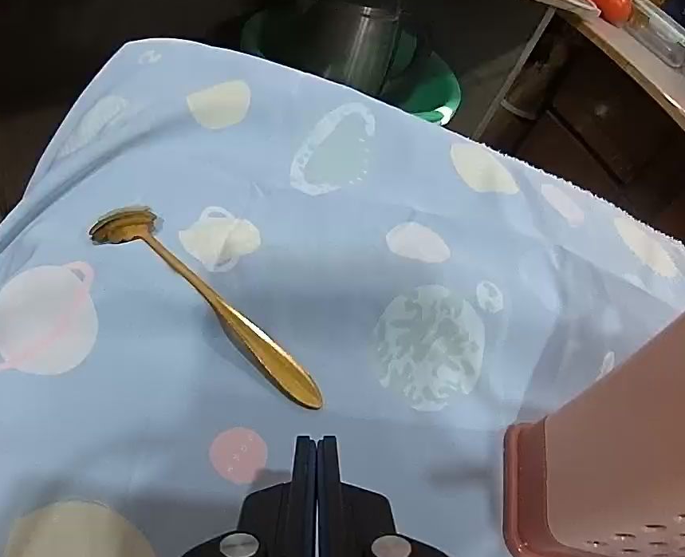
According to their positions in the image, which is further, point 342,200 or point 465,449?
point 342,200

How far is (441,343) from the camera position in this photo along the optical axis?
0.664 ft

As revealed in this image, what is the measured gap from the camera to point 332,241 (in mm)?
211

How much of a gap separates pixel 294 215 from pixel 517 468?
0.470ft

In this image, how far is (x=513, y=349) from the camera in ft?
0.69

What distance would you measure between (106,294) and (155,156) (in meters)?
0.08

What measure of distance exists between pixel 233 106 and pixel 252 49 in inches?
17.77

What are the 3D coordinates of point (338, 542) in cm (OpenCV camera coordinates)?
(0.0, 4.8, 8.0)

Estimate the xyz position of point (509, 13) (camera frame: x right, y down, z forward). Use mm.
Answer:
(261, -415, 655)

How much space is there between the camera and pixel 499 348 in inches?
8.22

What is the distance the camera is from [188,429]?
155mm

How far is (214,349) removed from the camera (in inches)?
6.83

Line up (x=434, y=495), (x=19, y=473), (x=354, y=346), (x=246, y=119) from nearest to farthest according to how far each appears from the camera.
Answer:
(x=19, y=473) → (x=434, y=495) → (x=354, y=346) → (x=246, y=119)

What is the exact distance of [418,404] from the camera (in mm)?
187

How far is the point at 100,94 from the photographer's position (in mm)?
235

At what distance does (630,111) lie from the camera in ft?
2.21

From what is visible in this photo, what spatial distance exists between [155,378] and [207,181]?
94 millimetres

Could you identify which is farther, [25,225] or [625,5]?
[625,5]

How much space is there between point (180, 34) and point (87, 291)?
650mm

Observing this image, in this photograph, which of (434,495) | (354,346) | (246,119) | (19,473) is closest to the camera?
(19,473)

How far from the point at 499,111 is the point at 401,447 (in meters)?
0.82

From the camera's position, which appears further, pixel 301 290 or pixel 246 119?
pixel 246 119

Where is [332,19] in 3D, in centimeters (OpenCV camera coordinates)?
(-1.0, -35.0, 59.8)
